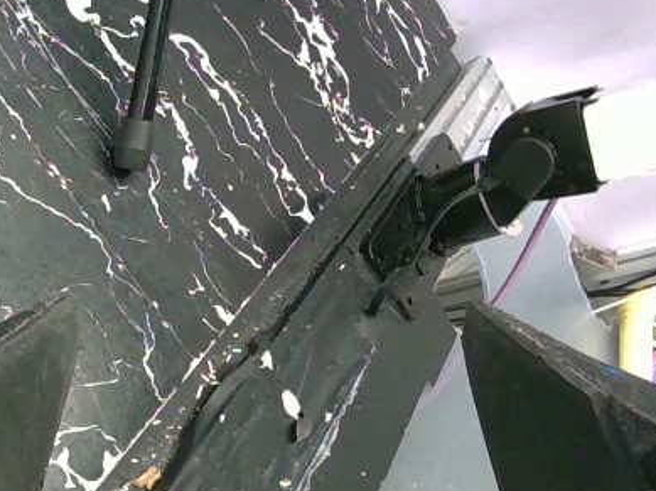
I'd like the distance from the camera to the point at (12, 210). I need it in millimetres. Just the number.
274
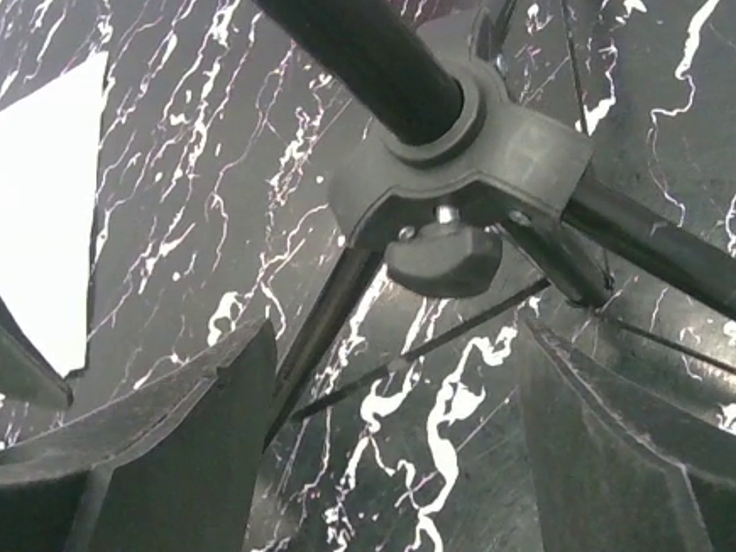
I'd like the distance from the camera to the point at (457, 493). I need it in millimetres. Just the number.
316
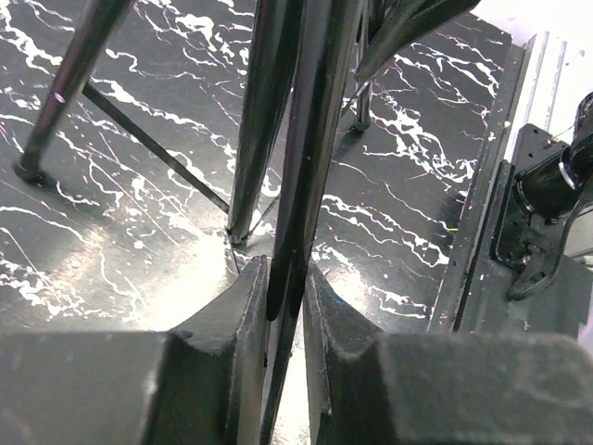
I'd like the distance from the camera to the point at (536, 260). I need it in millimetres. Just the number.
367
